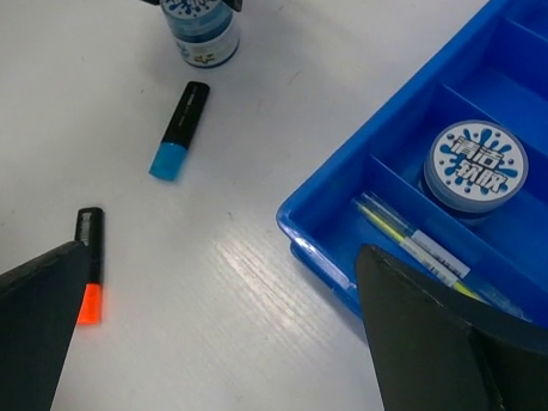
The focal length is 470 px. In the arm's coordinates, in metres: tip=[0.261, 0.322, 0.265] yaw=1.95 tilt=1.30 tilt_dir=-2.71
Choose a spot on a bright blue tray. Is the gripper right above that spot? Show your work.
Bright blue tray: at (525, 68)
Spot straight below the gripper: (288, 343)
Error right in the picture: about 0.213 m
Error up in the picture: about 0.215 m
Picture right, in the arm's axes = (cos(yaw), sin(yaw)) = (cos(1.95), sin(1.95)) = (-0.370, 0.929)
Picture up, in the arm's axes = (-sin(yaw), cos(yaw)) = (-0.929, -0.370)
Move = error right * picture right + error up * picture up = 0.213 * (-0.370, 0.929) + 0.215 * (-0.929, -0.370) = (-0.279, 0.118) m
New position = tip + move = (0.261, 0.322) + (-0.279, 0.118) = (-0.018, 0.440) m
Length of the move = sqrt((-0.279)^2 + 0.118^2) = 0.303 m
Lined up (within 0.02 m)? 0.303 >= 0.02, so no
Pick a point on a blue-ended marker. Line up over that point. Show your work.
Blue-ended marker: at (180, 132)
Spot straight below the gripper: (288, 343)
Error right in the picture: about -0.091 m
Error up in the picture: about 0.189 m
Picture right, in the arm's axes = (cos(yaw), sin(yaw)) = (cos(1.95), sin(1.95)) = (-0.370, 0.929)
Picture up, in the arm's axes = (-sin(yaw), cos(yaw)) = (-0.929, -0.370)
Move = error right * picture right + error up * picture up = -0.091 * (-0.370, 0.929) + 0.189 * (-0.929, -0.370) = (-0.142, -0.154) m
New position = tip + move = (0.261, 0.322) + (-0.142, -0.154) = (0.119, 0.168) m
Length of the move = sqrt((-0.142)^2 + (-0.154)^2) = 0.209 m
Lined up before the move (within 0.02 m)? 0.209 >= 0.02, so no
